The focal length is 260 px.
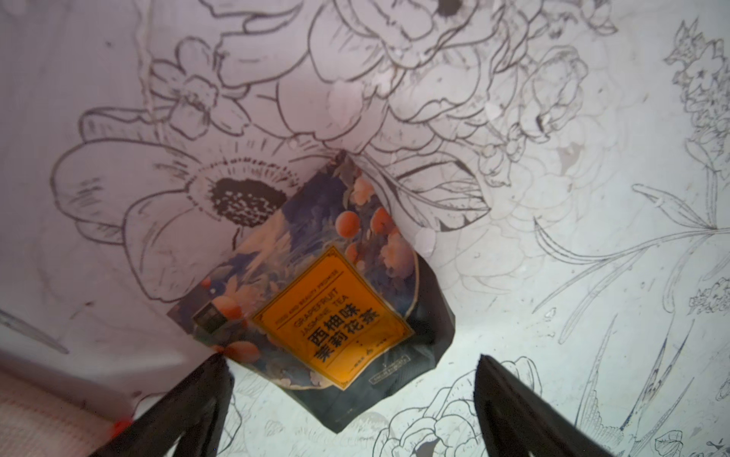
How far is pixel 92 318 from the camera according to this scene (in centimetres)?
8.1

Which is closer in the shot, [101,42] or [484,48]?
[101,42]

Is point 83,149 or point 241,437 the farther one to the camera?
point 241,437

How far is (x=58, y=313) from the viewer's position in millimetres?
78

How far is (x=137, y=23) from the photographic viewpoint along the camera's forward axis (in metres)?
0.064

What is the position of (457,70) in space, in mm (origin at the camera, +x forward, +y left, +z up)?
(86, -35, 48)

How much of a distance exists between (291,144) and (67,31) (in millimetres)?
57

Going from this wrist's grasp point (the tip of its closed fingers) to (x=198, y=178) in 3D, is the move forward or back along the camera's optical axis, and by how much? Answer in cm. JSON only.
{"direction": "back", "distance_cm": 1.9}

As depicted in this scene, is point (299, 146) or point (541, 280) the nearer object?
point (299, 146)

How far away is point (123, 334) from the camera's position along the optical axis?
8.4 cm

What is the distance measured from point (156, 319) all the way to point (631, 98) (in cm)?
19.8

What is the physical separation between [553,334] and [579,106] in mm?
107

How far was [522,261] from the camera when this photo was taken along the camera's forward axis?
0.384 feet

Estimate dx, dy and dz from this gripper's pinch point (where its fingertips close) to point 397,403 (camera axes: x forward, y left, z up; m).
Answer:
(0.028, -0.022, -0.031)

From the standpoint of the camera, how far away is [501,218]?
0.107m

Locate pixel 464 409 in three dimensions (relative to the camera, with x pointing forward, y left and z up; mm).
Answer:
(137, -60, -94)

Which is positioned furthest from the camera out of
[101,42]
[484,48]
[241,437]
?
[241,437]

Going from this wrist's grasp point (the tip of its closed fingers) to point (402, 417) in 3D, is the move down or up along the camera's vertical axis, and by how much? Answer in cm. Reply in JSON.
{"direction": "down", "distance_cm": 4.0}

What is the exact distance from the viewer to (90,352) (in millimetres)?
84

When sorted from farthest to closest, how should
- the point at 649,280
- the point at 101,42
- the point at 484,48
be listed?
the point at 649,280, the point at 484,48, the point at 101,42

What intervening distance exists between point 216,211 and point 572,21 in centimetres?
13.6

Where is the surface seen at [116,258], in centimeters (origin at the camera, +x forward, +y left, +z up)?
(7.7, 7.1, -1.0)

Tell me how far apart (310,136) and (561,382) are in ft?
0.631

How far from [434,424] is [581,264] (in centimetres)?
10.7

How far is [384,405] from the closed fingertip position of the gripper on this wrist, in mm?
43

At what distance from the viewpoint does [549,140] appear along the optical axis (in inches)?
4.03

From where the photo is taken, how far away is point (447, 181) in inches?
3.79
